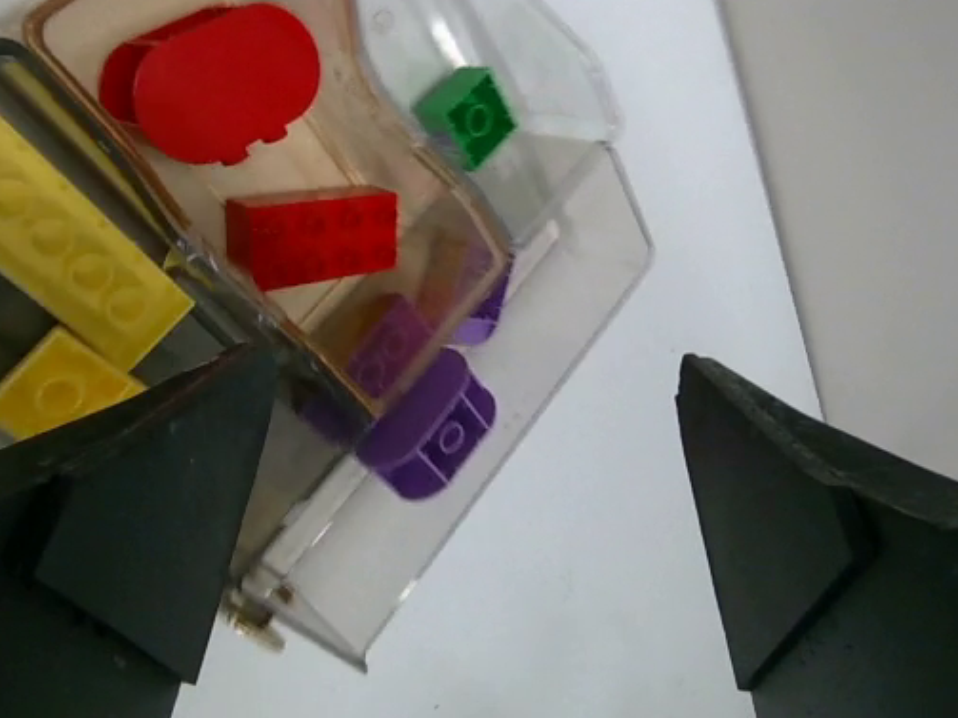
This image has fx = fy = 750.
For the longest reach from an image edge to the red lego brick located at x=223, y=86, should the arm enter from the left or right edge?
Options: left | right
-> right
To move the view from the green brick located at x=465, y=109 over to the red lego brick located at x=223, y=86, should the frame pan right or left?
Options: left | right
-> left
